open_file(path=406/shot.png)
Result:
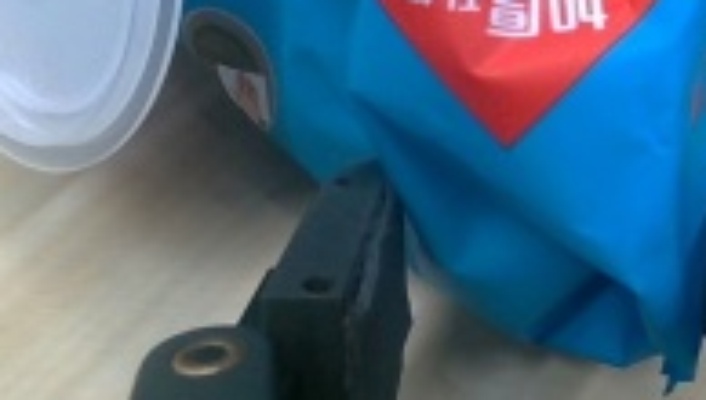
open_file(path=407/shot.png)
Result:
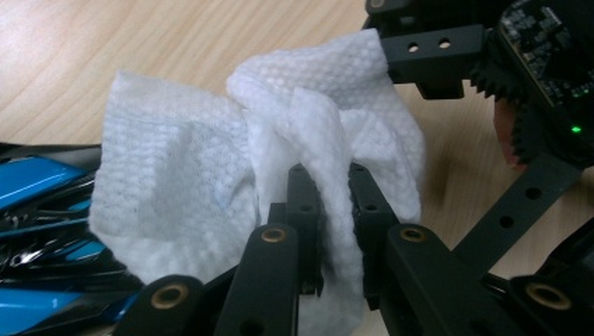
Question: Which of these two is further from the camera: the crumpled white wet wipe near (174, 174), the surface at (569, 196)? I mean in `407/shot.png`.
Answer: The surface at (569, 196).

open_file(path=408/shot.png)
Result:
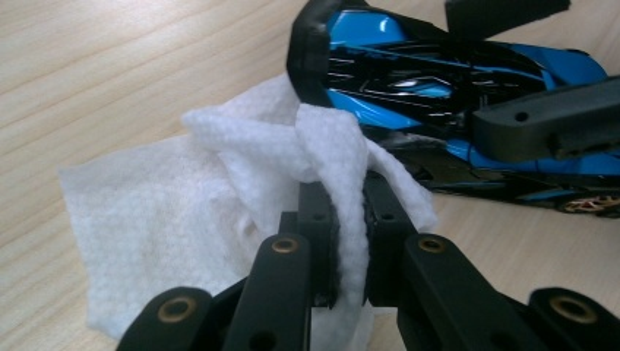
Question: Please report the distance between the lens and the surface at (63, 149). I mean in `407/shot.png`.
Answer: 0.105 metres.

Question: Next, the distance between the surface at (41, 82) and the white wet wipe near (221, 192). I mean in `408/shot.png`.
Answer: 0.090 metres.

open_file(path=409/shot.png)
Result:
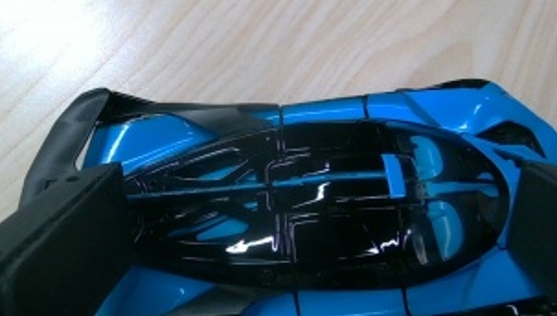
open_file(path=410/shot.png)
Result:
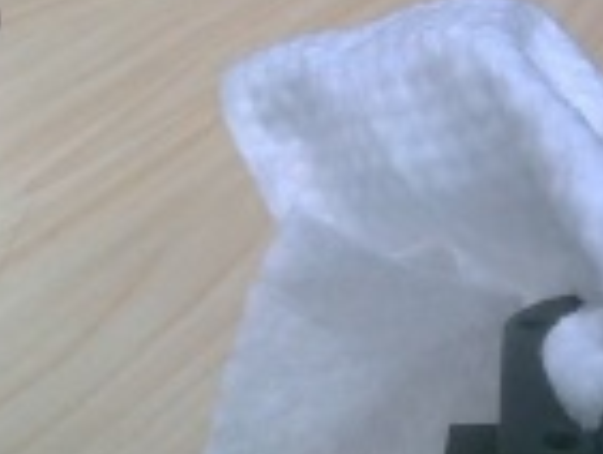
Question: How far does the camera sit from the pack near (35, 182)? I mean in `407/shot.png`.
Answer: 0.098 metres.

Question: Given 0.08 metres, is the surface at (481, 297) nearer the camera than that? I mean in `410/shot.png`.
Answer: No.

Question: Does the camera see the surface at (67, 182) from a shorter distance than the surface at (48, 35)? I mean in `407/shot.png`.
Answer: Yes.

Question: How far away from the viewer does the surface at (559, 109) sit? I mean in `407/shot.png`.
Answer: 0.077 metres.

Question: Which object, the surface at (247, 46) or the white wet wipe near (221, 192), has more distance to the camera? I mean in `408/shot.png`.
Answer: The surface at (247, 46).

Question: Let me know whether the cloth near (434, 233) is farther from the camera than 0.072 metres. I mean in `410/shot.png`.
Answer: Yes.

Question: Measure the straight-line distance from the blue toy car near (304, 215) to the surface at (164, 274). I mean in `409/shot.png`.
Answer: 0.033 metres.

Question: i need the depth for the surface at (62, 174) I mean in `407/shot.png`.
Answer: 0.101 metres.

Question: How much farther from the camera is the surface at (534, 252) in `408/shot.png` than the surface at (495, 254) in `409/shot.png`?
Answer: 0.027 metres.

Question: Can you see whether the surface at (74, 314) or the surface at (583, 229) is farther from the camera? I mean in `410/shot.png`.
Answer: The surface at (74, 314).

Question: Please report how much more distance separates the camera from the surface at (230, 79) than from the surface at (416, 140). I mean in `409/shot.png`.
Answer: 0.049 metres.

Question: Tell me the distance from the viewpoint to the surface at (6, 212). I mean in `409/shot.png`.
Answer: 0.131 metres.

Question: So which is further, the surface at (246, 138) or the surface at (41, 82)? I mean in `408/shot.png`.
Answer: The surface at (41, 82).

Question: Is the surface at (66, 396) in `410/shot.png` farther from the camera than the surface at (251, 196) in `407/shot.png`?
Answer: Yes.

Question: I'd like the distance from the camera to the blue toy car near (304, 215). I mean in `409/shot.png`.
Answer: 0.093 metres.

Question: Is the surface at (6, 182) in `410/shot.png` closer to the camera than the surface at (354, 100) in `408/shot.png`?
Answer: No.

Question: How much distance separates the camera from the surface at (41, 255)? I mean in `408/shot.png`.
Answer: 0.097 metres.

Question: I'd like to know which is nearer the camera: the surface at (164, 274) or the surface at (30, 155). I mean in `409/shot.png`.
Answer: The surface at (164, 274).

